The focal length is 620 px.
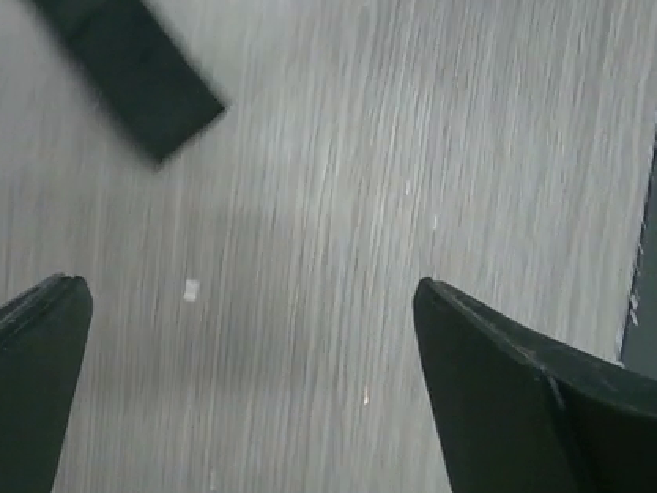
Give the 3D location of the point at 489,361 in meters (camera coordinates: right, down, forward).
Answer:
(0.027, 0.019, 0.107)

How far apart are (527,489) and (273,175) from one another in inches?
6.66

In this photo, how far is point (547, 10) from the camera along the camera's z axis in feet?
0.85

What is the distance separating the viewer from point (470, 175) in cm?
26.1

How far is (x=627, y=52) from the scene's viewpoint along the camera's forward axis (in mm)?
269

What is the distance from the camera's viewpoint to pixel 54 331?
12.2 centimetres

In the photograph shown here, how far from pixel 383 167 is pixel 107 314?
0.407 ft

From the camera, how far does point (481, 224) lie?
0.27 meters

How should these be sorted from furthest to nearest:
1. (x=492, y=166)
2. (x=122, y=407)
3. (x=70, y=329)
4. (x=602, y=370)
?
(x=492, y=166) → (x=122, y=407) → (x=70, y=329) → (x=602, y=370)

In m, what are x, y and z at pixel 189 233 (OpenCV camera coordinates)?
(-0.054, -0.005, 0.239)

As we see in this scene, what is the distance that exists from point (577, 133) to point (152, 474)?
0.742ft

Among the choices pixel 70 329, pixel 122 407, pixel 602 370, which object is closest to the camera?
pixel 602 370

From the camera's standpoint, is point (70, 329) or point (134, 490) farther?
point (134, 490)

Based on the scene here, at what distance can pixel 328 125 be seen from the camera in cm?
24.5

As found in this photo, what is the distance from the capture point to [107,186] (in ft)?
0.75

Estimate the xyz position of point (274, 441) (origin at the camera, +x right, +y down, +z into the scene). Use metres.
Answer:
(-0.022, 0.081, 0.258)

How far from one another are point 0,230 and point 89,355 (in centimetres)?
5.9

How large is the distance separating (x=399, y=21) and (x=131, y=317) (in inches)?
6.22

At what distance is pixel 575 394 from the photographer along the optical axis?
8.3 cm

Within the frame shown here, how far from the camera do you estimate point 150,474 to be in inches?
9.77

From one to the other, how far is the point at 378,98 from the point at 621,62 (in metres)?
0.11

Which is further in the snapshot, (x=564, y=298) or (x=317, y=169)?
(x=564, y=298)
